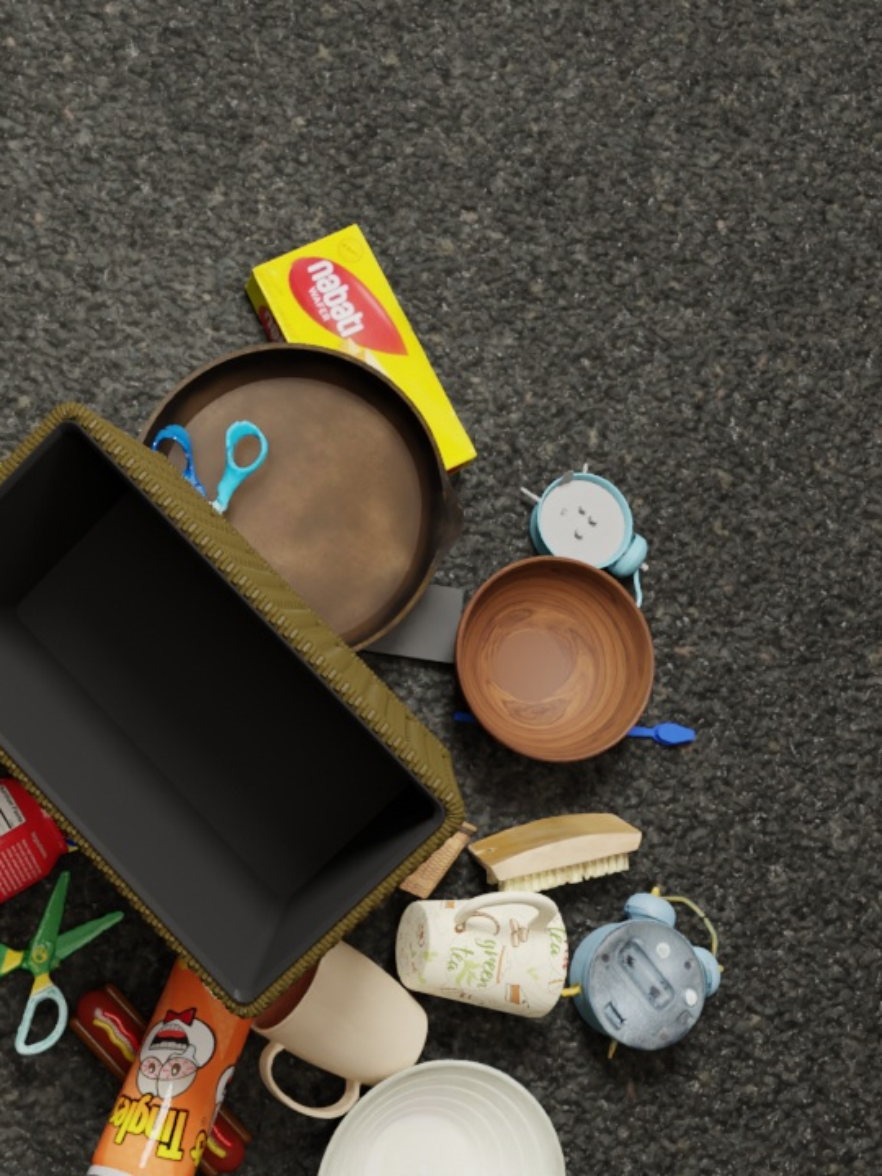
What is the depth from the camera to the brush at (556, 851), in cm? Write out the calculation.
Opposite edges: (483, 869), (640, 830)
True span across the view ≈ 11.7 cm
Apparent span = √((640 − 483)² + (869 − 830)²) = 162 px
Focal length ≈ 1500 px
Distance = focal length × true span ÷ apparent span = 1500 × 11.7 ÷ 162 = 108.3 cm
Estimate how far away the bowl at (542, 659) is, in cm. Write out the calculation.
Opposite edges: (554, 557), (554, 763)
True span across the view ≈ 15.0 cm
Apparent span = 763 − 557 = 206 px
Distance = focal length × true span ÷ apparent span = 1500 × 15.0 ÷ 206 = 109.2 cm
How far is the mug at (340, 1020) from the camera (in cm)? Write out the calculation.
Opposite edges: (396, 980), (279, 1102)
True span across the view ≈ 11.4 cm
Apparent span = √((396 − 279)² + (1102 − 980)²) = 169 px
Distance = focal length × true span ÷ apparent span = 1500 × 11.4 ÷ 169 = 101.2 cm
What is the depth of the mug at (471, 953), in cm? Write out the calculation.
Opposite edges: (395, 953), (568, 953)
True span across the view ≈ 11.8 cm
Apparent span = 568 − 395 = 173 px
Distance = focal length × true span ÷ apparent span = 1500 × 11.8 ÷ 173 = 102.3 cm
